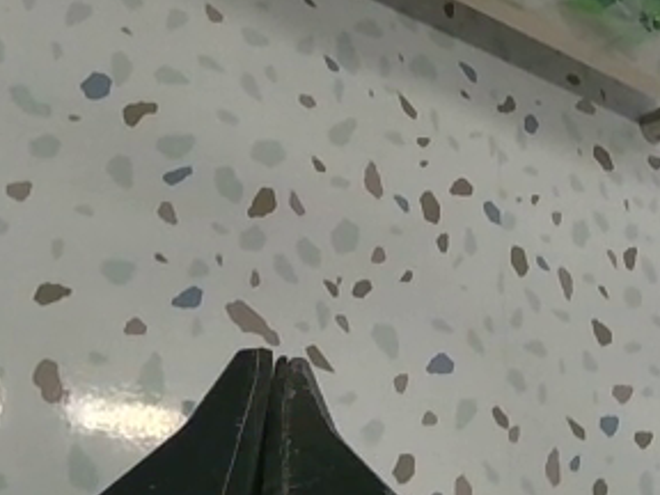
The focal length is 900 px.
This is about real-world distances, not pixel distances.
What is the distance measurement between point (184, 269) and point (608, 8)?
11.20 inches

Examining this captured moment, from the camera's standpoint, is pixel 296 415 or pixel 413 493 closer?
pixel 296 415

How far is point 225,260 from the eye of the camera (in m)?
0.412

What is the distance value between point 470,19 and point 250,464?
0.510 m

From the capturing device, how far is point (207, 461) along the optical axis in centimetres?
9.6

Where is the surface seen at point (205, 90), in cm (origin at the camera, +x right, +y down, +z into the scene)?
(-6.0, -7.6, 43.0)

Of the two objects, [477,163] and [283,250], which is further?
[477,163]

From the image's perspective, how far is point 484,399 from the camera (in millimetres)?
483

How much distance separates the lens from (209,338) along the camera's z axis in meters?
0.396

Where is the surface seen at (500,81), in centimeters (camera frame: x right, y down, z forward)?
(10.9, -10.6, 56.8)

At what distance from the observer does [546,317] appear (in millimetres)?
531

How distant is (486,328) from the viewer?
1.637ft

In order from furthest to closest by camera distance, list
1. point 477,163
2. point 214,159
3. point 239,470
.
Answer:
point 477,163 > point 214,159 > point 239,470

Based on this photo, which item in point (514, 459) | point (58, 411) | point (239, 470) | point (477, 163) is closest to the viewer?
point (239, 470)

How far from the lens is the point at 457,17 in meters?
0.561

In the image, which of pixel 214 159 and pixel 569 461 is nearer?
pixel 214 159

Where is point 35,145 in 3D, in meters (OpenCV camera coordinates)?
(-0.123, -0.043, 0.371)

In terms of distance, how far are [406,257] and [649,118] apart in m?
0.277

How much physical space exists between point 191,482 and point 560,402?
45.6 cm

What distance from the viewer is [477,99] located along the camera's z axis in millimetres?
549

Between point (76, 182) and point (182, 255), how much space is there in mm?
56

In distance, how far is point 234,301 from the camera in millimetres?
408

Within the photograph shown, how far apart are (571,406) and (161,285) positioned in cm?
26.3
